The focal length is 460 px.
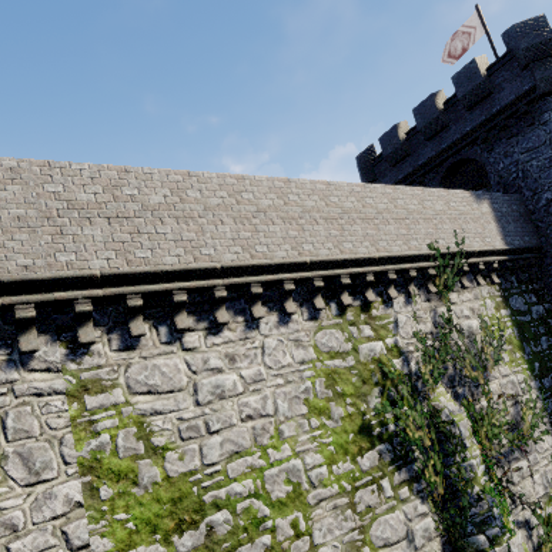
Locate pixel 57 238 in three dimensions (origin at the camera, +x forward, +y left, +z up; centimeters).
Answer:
(914, 425, 70)

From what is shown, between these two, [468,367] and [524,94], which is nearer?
[468,367]

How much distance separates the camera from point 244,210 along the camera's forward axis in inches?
465

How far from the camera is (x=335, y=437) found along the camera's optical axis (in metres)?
11.4

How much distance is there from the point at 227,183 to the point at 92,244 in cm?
386

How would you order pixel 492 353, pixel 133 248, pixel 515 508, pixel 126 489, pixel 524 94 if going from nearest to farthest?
pixel 126 489
pixel 133 248
pixel 515 508
pixel 492 353
pixel 524 94

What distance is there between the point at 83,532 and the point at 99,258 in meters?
5.09

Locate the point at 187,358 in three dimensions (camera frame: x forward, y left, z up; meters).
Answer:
(10.15, 1.95, -1.86)

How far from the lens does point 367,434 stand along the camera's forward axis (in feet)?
39.2

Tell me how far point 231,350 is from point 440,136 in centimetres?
1797

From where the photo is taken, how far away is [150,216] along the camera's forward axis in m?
10.4

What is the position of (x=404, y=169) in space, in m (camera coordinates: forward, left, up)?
(25.25, -7.11, 5.85)

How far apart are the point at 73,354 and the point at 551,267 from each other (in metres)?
19.3

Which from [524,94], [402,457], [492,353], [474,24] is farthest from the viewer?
[474,24]

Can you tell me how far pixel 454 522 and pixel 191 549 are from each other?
760 cm

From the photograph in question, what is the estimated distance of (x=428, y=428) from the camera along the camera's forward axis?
1315 centimetres

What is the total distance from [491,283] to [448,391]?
5613 mm

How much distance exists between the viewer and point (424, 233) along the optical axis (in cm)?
1555

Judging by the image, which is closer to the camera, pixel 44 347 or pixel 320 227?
pixel 44 347

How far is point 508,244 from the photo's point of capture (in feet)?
60.1

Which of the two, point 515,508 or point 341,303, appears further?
point 515,508

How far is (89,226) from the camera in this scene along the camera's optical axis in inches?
376

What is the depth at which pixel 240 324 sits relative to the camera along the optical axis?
36.6 feet
